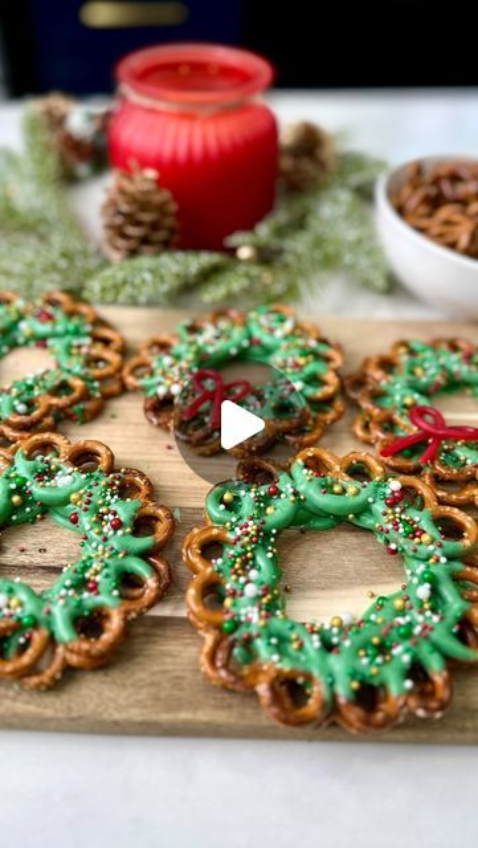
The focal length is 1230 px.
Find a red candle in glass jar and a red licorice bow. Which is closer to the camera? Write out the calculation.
Red candle in glass jar: at (199, 134), depth ≈ 70.2 cm
Red licorice bow: at (213, 394), depth ≈ 61.6 cm
Compare the depths: 61.6 < 70.2
Closer to the camera: red licorice bow
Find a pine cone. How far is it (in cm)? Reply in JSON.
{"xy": [138, 215], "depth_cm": 70.7}
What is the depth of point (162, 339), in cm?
66.9
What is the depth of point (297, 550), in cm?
57.8
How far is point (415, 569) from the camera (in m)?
0.56
